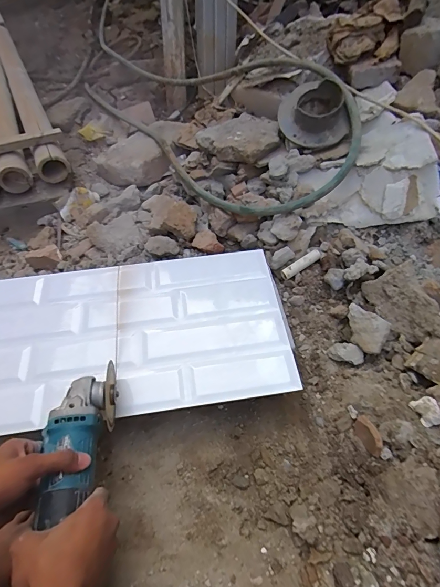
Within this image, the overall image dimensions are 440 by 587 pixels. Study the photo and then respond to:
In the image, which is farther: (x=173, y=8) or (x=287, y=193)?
(x=173, y=8)

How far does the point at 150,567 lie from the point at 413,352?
0.530 m

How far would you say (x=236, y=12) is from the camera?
1.062 metres

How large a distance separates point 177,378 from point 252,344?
142 mm

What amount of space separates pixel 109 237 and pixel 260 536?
2.157 ft

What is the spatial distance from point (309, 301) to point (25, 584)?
22.77 inches

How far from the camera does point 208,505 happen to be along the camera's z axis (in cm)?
52.0

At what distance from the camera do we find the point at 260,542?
0.492 meters

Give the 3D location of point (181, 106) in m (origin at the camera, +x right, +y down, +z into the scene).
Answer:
(-0.142, -0.700, 1.243)

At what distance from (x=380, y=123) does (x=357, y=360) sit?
1.706ft

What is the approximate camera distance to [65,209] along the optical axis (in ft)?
2.830

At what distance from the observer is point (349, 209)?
0.714 meters

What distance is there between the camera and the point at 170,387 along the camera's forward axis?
0.533m

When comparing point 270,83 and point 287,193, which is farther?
point 270,83

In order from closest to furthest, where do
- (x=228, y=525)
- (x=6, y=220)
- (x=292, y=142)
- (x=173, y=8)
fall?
(x=228, y=525), (x=292, y=142), (x=6, y=220), (x=173, y=8)

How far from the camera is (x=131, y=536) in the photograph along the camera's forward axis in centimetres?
49.2

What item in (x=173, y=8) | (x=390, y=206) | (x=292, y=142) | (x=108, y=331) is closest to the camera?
(x=108, y=331)

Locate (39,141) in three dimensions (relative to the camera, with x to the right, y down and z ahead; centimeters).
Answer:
(-45.4, -38.2, 83.6)

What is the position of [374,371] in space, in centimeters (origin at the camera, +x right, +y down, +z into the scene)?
(27.5, 13.9, 59.4)

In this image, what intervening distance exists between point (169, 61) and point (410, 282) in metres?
1.112

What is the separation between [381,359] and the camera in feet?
1.998

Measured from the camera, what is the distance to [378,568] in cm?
44.8
